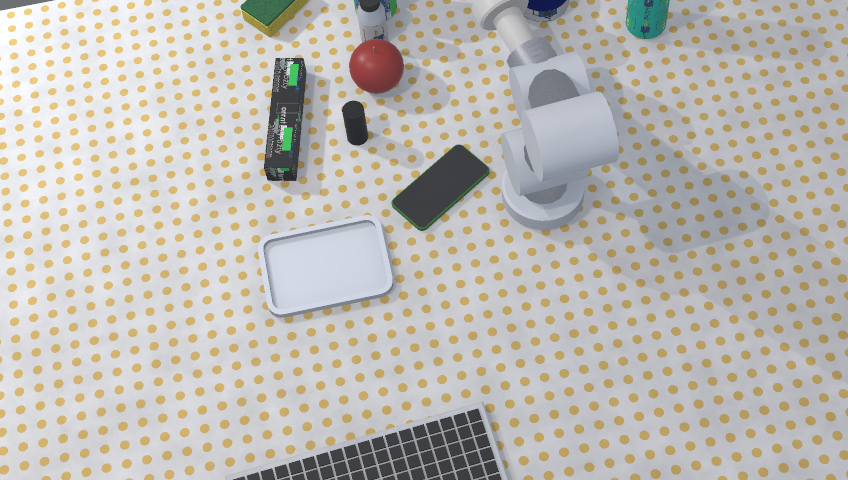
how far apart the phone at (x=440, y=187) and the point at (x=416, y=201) Close to 0.04 metres.
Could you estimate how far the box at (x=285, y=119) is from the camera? The box at (x=285, y=119) sits about 2.14 metres away.
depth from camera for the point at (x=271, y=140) Around 2.12 metres.
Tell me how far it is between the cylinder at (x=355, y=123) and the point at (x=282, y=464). Best guess: 0.51 metres.
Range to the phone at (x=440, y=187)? Around 2.10 metres.
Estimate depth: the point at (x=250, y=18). Approximately 2.25 metres.
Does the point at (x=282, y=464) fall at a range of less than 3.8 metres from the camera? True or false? True
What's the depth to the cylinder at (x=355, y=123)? 2.10 metres, roughly.
